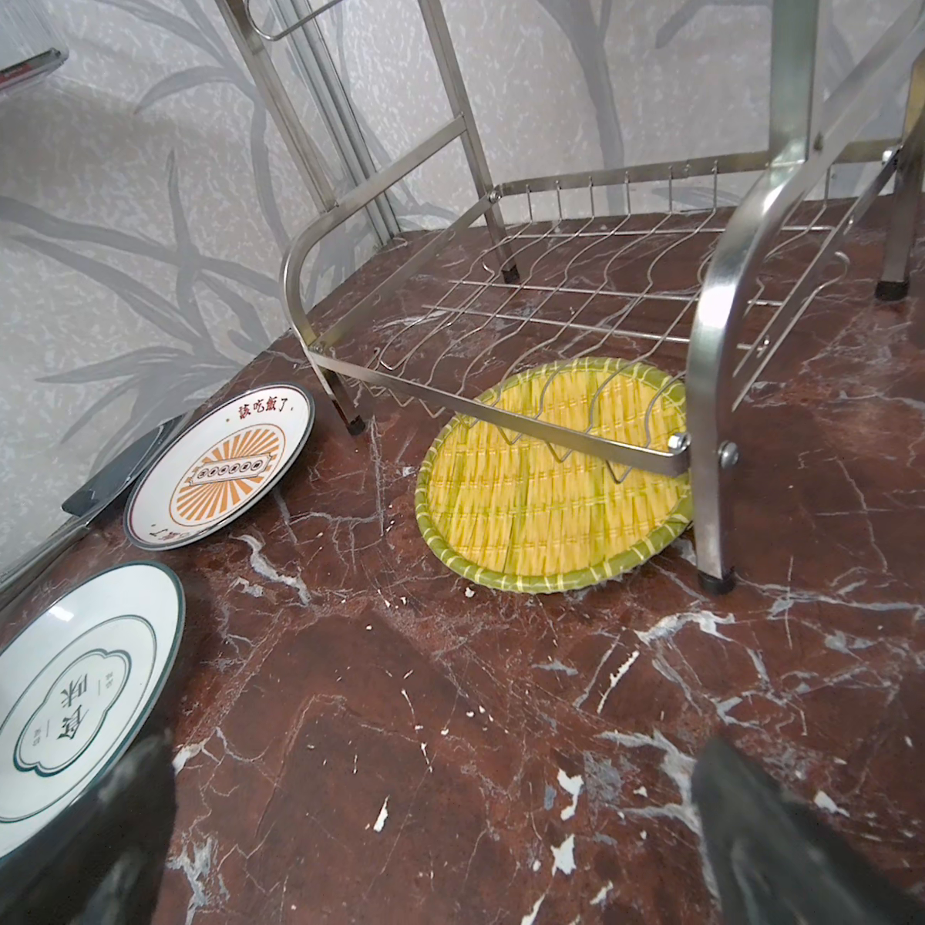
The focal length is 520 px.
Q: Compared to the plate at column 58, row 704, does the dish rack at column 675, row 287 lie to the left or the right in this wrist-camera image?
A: Right
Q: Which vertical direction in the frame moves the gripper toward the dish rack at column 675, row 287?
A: Up
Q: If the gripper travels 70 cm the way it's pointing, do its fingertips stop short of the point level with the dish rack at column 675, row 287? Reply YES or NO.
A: NO
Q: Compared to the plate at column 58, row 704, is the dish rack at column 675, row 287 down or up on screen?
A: Up
